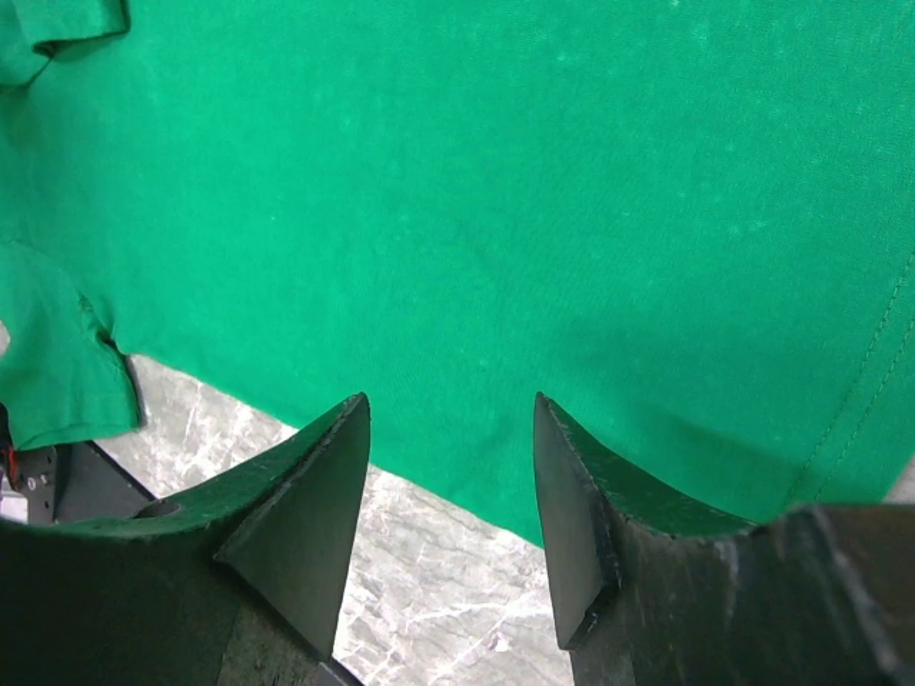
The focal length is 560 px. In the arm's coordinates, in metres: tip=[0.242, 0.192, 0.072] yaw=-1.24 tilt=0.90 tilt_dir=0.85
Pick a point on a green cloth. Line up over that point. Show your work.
Green cloth: at (634, 210)
Spot straight below the gripper: (547, 373)
Error right in the image ~ 0.030 m
Error up in the image ~ 0.055 m
Image right, in the arm's axes = (cos(yaw), sin(yaw)) = (cos(-1.24), sin(-1.24)) = (0.325, -0.946)
Image up, in the arm's axes = (-sin(yaw), cos(yaw)) = (0.946, 0.325)
Move = error right * image right + error up * image up = 0.030 * (0.325, -0.946) + 0.055 * (0.946, 0.325) = (0.062, -0.011) m
New position = tip + move = (0.242, 0.192) + (0.062, -0.011) = (0.304, 0.181) m
Length of the move = sqrt(0.062**2 + (-0.011)**2) = 0.063 m
Already lined up (within 0.02 m)? 0.063 >= 0.02, so no
